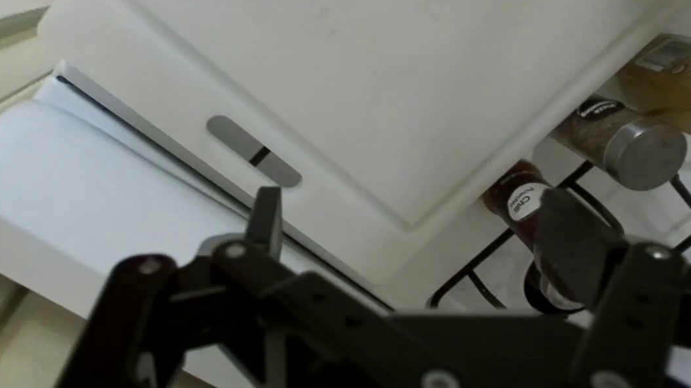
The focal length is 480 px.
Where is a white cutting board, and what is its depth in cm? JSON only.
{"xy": [394, 41], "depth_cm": 29.2}
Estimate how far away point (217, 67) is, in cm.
28.6
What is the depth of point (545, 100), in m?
0.321
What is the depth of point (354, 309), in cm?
8.8
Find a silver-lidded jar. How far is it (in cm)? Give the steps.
Location: (634, 146)
Edges: (603, 169), (641, 114)
Span in pixels = sqrt((641 - 603)**2 + (169 - 114)**2) = 67 px
Physical span ~ 4.0 cm
Distance from the camera = focal length * physical span / span in pixels = 480 * 4.0 / 67 = 28.7 cm
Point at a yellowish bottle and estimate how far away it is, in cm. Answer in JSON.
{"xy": [675, 79], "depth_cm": 31.4}
